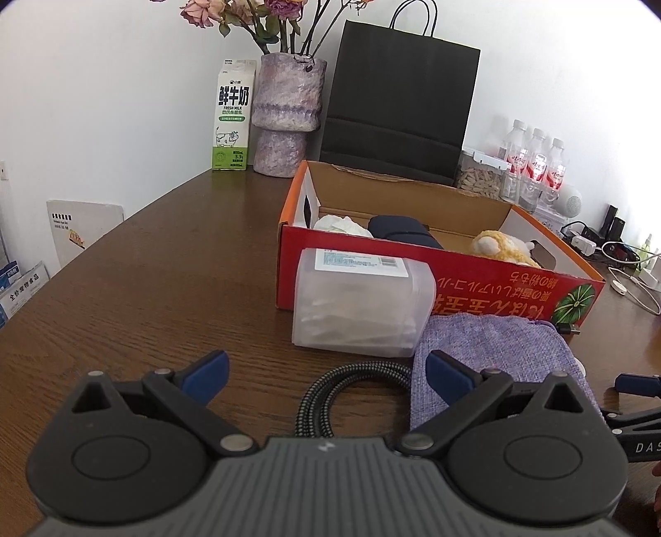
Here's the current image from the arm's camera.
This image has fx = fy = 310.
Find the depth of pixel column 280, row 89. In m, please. 0.471m.
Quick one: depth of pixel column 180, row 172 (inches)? 27.1in.
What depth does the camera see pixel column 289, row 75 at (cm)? 45.7cm.
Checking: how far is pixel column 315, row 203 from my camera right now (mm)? 395mm.
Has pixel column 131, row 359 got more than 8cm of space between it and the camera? Yes.
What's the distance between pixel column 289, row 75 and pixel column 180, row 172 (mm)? 394mm.
